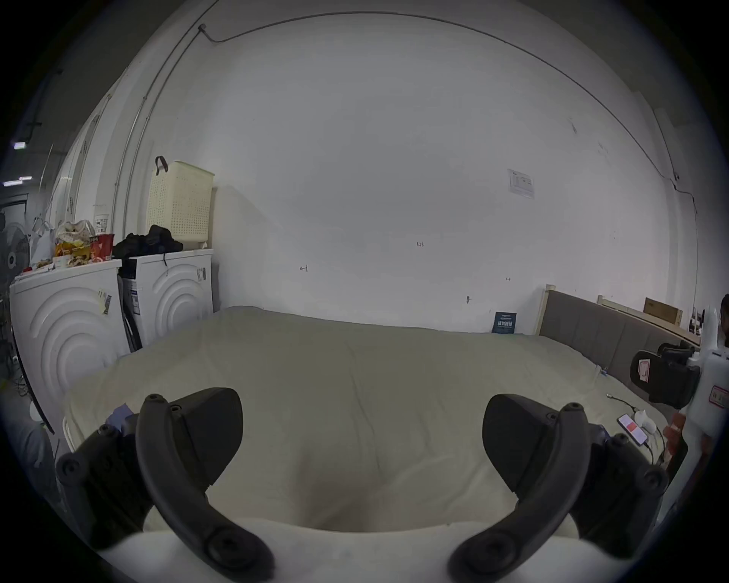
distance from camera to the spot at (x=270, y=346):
0.76m.
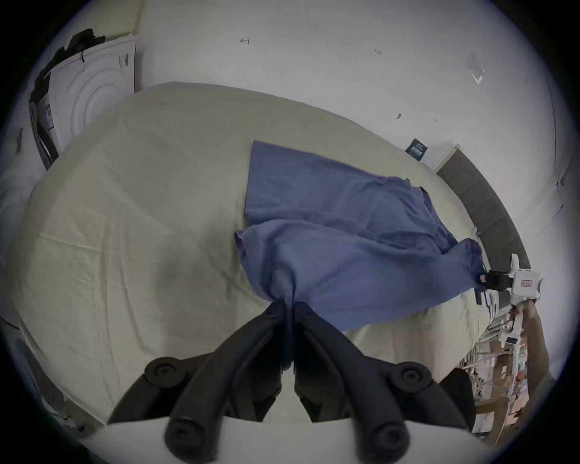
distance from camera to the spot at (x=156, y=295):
0.14m.
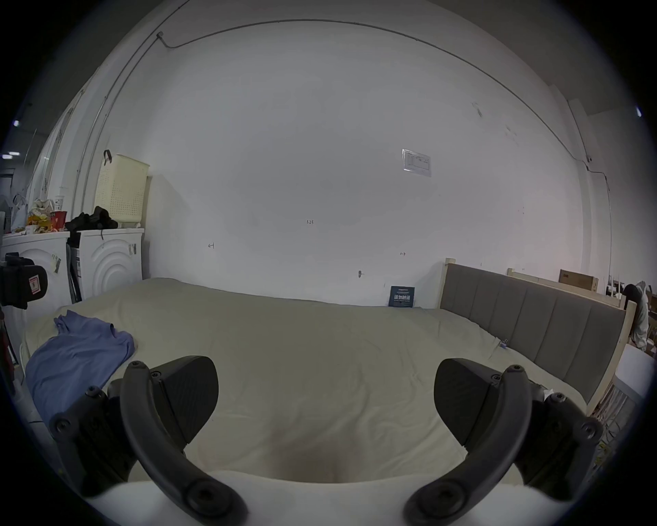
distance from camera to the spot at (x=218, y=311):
0.78m.
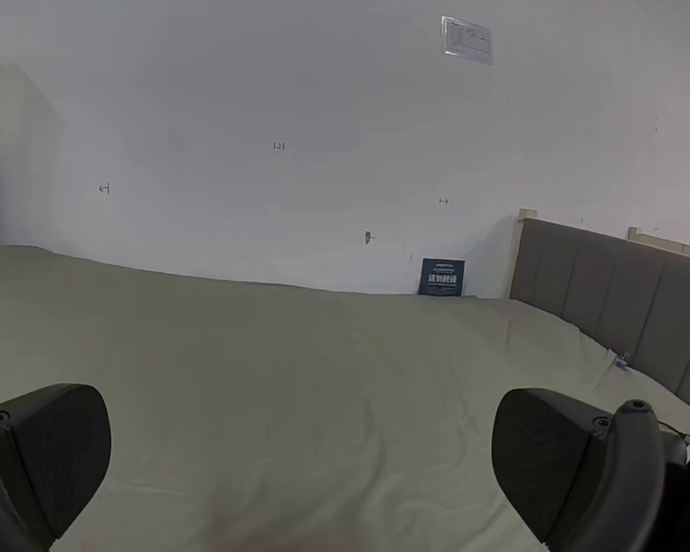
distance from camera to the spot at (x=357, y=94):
1.06m.
